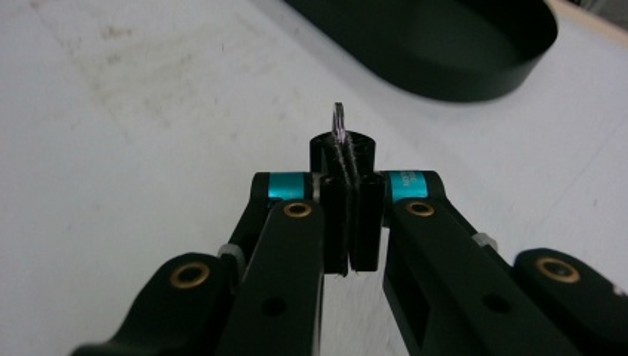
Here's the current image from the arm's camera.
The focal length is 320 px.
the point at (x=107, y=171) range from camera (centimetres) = 17
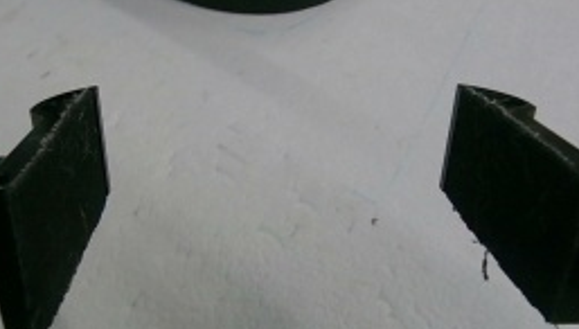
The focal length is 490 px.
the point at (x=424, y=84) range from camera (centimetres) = 23
